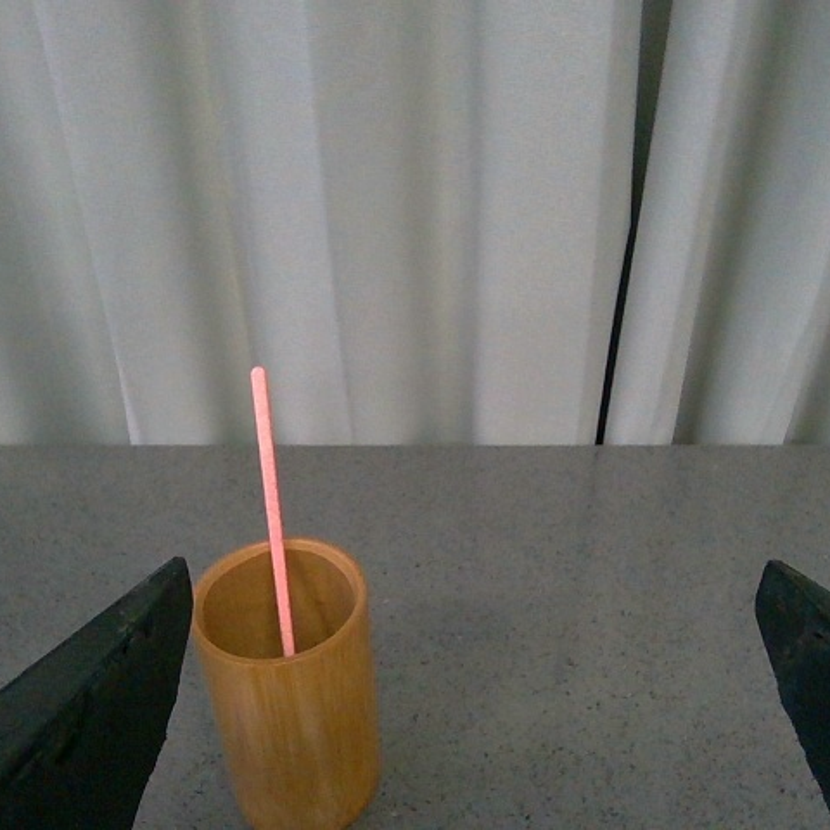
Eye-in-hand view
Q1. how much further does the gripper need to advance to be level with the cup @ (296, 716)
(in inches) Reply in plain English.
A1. Close to 4.3 in.

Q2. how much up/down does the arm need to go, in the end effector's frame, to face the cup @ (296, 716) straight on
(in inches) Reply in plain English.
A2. Roughly 7.0 in down.

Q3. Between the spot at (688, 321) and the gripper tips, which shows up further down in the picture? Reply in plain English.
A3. In the picture, the gripper tips appear further down.

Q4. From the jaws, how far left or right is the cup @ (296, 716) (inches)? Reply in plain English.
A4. It comes to 2.1 in left.

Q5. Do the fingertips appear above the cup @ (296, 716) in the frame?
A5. Yes.

